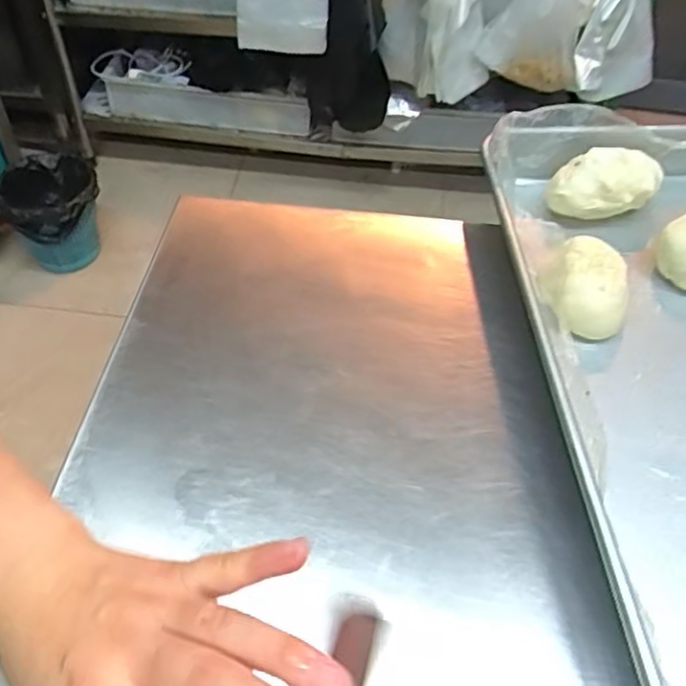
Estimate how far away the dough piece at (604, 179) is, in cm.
56.5
